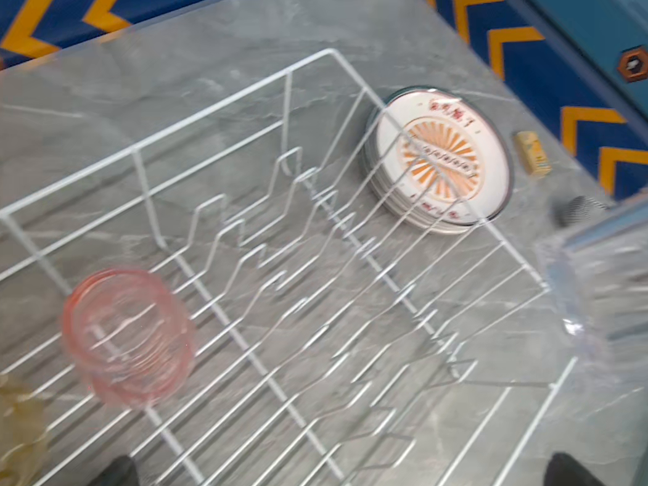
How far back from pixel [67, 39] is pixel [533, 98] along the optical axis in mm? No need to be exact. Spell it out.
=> One hundred ninety-eight millimetres
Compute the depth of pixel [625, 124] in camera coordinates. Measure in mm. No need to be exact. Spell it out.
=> Five hundred eighty-three millimetres
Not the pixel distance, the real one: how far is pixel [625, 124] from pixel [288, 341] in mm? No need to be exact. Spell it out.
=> Five hundred sixty-eight millimetres
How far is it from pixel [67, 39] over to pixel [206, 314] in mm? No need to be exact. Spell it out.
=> Three hundred thirty-one millimetres
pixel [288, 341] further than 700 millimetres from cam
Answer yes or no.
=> No
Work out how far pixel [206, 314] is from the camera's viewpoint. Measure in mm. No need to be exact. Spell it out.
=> Three hundred seventy-nine millimetres
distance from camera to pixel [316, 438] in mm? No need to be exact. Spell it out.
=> Three hundred fifty-nine millimetres
